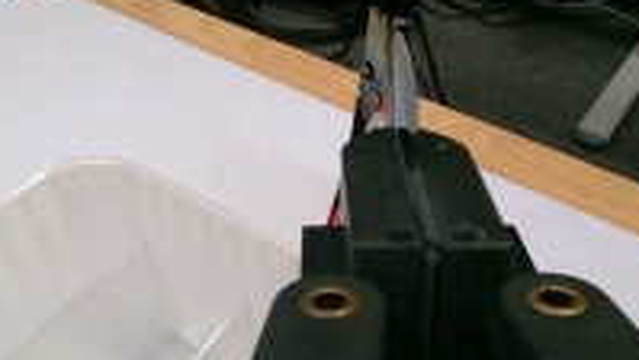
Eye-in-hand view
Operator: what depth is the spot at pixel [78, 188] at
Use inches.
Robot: 11.5 inches
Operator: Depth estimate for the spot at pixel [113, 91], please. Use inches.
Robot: 18.6 inches
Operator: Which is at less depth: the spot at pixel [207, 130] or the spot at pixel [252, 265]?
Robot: the spot at pixel [252, 265]
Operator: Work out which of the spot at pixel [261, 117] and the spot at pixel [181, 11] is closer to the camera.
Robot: the spot at pixel [261, 117]
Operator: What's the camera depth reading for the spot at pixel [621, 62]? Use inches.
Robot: 67.4 inches
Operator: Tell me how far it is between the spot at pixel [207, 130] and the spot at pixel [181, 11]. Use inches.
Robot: 6.8 inches
